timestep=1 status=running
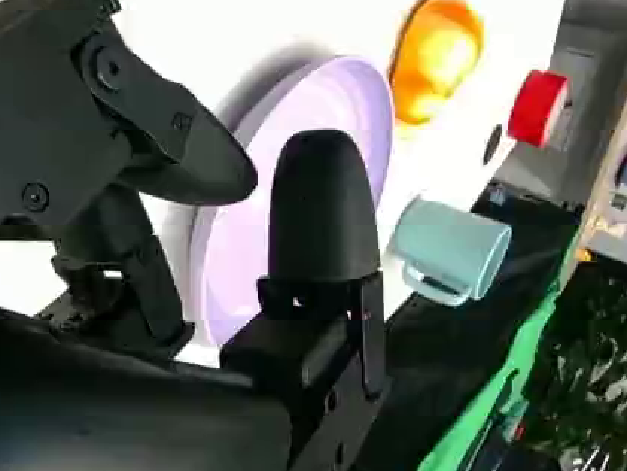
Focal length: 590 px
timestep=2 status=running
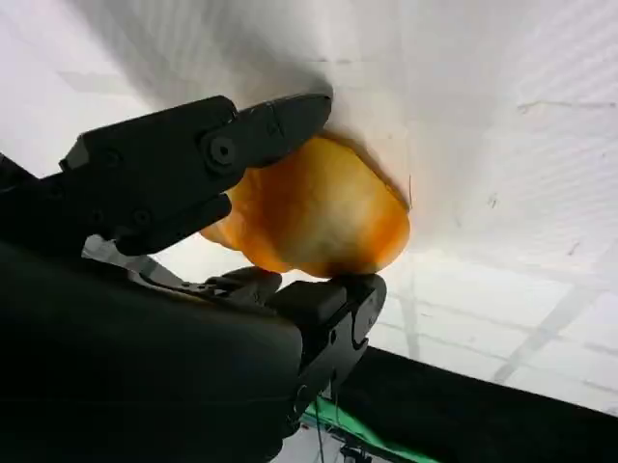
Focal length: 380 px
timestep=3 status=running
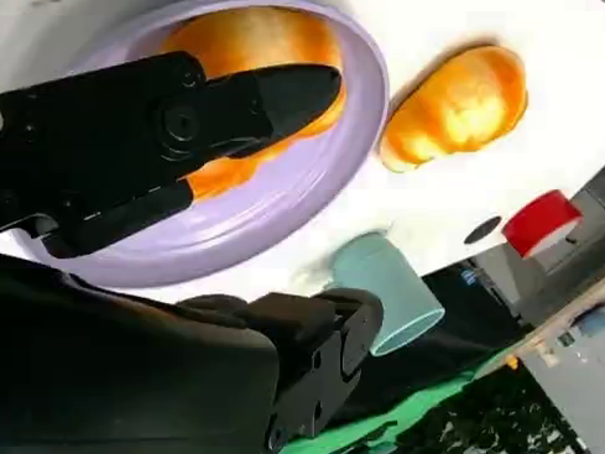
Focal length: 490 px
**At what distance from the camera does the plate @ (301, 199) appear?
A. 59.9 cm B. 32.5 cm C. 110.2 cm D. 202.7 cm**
B

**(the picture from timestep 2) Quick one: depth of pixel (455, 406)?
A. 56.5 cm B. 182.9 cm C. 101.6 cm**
A

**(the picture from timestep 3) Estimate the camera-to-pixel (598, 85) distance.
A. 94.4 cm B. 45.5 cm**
B

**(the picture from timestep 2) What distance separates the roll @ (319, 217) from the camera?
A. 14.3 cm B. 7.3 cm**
A

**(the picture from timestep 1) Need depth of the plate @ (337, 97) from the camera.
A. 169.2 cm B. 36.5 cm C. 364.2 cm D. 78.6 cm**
B

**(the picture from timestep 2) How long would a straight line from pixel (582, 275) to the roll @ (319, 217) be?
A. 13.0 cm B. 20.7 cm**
A

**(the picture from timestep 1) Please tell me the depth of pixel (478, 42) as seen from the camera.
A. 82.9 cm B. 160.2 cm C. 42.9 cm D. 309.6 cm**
C

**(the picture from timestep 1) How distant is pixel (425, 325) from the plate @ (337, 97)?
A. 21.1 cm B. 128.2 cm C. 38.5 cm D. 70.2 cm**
D

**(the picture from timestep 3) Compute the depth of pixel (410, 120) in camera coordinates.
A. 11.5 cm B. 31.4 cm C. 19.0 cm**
B

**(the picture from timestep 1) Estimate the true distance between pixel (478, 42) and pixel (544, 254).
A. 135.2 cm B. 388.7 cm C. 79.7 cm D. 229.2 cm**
C

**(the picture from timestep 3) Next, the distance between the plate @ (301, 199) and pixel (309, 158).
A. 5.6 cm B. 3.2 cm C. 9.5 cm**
B

